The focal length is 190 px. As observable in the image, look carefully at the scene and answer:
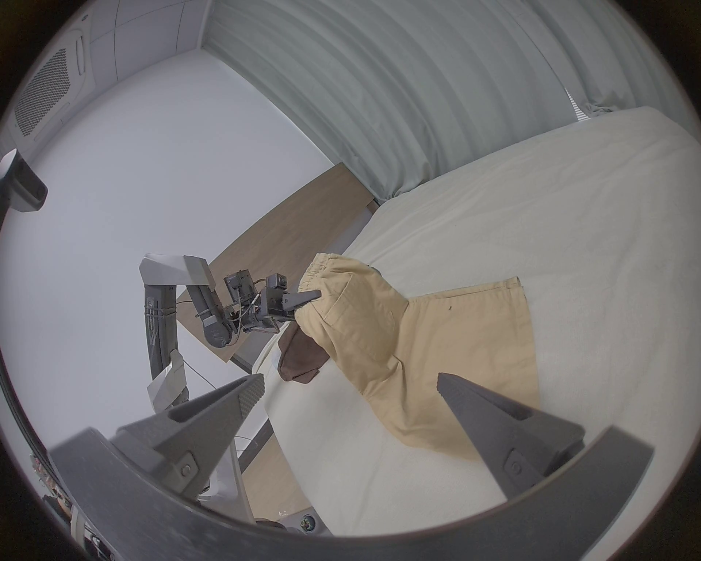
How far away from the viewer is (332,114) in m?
1.053

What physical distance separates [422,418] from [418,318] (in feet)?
0.627

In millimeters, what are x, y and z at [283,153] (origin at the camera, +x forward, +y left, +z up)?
(1166, 480, 918)

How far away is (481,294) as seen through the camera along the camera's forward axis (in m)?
0.279

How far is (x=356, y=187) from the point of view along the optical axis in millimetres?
1374

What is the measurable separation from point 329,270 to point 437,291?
0.237m

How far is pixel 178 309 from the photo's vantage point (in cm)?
71.1

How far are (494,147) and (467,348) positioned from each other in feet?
3.734

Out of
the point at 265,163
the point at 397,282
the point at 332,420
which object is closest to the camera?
the point at 332,420

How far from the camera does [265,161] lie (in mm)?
1092

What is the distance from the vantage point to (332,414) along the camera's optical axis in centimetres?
33.3

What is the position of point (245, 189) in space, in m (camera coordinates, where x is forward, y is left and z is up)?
(1.015, 0.644, 0.573)

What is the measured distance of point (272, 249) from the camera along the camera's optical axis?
1.010 meters

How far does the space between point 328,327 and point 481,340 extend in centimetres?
23.5

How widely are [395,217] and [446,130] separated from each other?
2.008 feet

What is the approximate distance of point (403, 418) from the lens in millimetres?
225

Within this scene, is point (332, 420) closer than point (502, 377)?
No

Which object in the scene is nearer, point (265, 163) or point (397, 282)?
point (397, 282)

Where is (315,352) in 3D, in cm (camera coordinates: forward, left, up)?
(50.9, 9.5, -20.1)

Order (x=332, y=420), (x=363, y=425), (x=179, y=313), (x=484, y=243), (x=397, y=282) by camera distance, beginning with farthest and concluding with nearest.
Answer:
(x=179, y=313) → (x=397, y=282) → (x=484, y=243) → (x=332, y=420) → (x=363, y=425)

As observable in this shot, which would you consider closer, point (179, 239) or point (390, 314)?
point (390, 314)

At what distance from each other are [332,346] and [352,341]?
0.032 meters

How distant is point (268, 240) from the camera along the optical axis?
1003 millimetres
